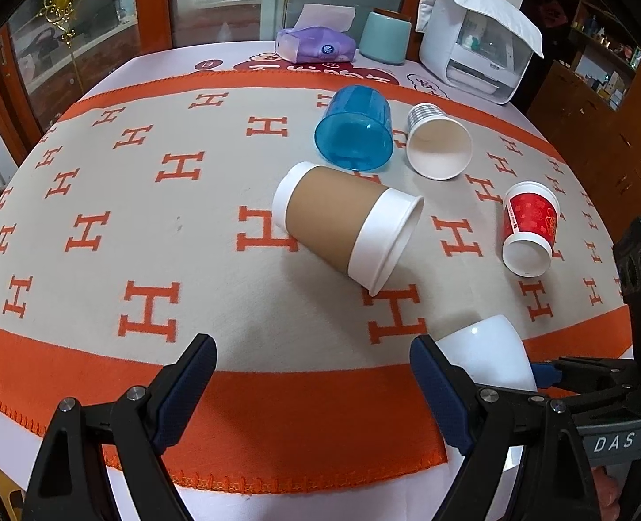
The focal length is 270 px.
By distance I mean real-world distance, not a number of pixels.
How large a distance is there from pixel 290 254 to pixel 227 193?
0.080 metres

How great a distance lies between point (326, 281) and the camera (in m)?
0.188

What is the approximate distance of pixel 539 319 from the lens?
0.199 meters

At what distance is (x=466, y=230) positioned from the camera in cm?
23.8

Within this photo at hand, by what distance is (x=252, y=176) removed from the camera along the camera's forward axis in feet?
0.758

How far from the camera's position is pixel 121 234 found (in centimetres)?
18.2

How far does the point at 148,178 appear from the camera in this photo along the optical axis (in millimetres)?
217

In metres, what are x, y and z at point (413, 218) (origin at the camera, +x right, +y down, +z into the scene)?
(0.064, -0.029, 0.179)

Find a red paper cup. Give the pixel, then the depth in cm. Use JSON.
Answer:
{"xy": [530, 231], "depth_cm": 18.7}

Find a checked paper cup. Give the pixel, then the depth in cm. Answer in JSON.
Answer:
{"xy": [437, 147], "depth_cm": 24.9}

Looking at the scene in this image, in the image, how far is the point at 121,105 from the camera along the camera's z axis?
293 mm

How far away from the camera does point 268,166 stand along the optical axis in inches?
9.49

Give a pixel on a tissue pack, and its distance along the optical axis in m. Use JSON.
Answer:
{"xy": [316, 45], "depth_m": 0.387}

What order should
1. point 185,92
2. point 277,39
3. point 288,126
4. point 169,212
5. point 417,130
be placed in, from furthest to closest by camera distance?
point 277,39 > point 185,92 > point 288,126 > point 417,130 > point 169,212

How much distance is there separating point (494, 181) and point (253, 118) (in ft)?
1.040

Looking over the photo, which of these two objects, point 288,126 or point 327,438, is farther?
point 288,126

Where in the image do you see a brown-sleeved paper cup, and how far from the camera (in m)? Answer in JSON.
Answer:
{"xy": [347, 227], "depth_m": 0.146}

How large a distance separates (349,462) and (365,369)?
0.061 metres

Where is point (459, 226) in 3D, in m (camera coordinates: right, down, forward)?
(0.136, -0.033, 0.239)

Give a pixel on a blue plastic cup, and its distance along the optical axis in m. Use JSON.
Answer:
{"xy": [356, 129], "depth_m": 0.218}

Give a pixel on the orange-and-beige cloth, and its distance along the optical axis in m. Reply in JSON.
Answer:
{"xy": [135, 213], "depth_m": 0.194}

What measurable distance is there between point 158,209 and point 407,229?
0.201 metres

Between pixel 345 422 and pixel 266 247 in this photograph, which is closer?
pixel 345 422
